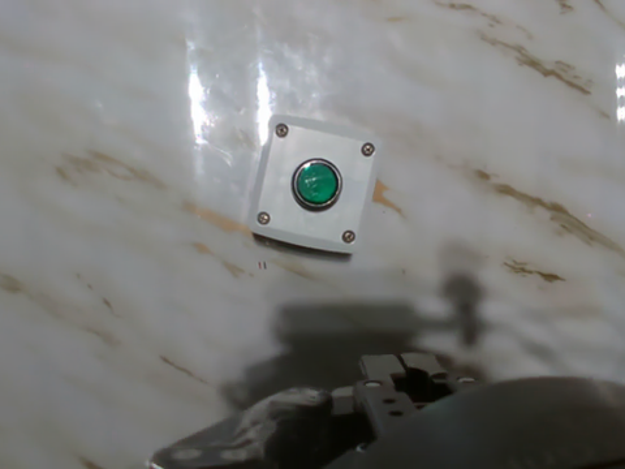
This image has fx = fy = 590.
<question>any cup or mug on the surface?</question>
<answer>No, there's no cup or mug in view.</answer>
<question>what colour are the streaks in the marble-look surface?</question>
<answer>The streaks are brownish-gold.</answer>
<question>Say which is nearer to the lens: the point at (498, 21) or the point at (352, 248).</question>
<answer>the point at (352, 248)</answer>
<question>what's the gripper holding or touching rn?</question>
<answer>Nothing visible</answer>
